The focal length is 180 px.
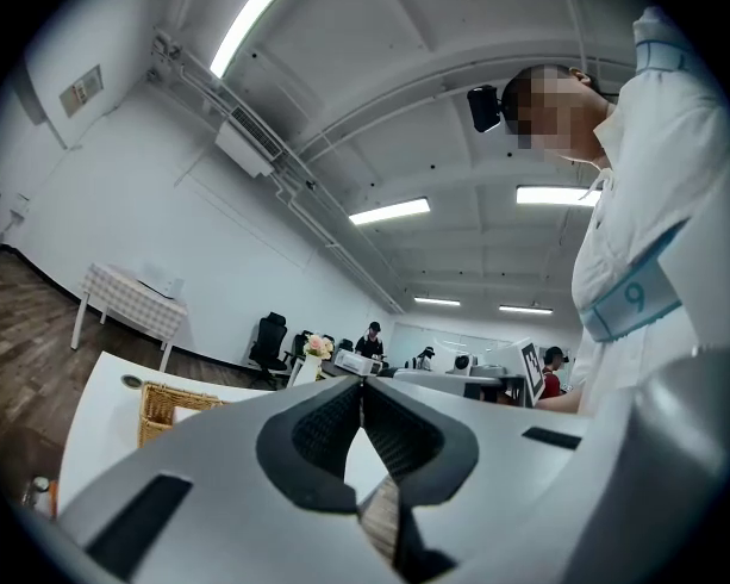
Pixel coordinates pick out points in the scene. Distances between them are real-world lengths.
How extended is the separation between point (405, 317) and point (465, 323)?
194.4cm

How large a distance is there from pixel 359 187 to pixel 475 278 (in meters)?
3.663

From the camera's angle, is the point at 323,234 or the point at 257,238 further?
the point at 323,234

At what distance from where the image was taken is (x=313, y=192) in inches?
108.35

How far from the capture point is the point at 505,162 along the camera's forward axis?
1.731m

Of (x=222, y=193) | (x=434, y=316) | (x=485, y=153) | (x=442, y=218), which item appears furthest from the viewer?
(x=434, y=316)

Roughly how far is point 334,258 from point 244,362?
2835mm

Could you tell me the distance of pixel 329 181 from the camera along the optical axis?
3037 mm

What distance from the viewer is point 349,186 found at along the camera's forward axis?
3.037 m

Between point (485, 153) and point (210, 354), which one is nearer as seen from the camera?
point (485, 153)

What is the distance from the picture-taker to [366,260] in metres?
4.674

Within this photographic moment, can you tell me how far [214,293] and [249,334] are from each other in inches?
34.43

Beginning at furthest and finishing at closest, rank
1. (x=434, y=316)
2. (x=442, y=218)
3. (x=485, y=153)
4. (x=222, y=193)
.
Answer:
(x=434, y=316) → (x=442, y=218) → (x=222, y=193) → (x=485, y=153)

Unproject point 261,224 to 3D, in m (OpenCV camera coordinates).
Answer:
(-1.765, -1.152, 2.722)

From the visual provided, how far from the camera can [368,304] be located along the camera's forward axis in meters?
5.289

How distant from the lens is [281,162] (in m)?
2.259

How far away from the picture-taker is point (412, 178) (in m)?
2.526

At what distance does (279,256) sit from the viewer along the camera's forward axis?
3061mm

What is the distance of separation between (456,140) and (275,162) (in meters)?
2.536

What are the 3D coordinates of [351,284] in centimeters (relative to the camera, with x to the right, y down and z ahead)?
(-34.2, -20.3, 467.8)

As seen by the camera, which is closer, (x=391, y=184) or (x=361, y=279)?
(x=391, y=184)

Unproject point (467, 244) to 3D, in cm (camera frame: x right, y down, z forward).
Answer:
(221.1, -101.9, 352.9)

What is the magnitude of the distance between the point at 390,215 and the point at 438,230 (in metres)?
1.672
